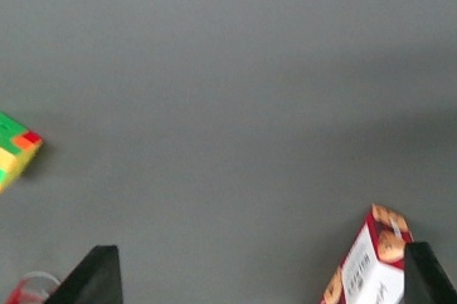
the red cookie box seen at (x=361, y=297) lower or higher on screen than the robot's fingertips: Lower.
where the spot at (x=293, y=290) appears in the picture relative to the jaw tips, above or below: Below.
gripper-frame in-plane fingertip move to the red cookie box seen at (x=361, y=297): 83 mm right and 214 mm down.
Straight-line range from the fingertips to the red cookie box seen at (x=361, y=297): 380 mm.
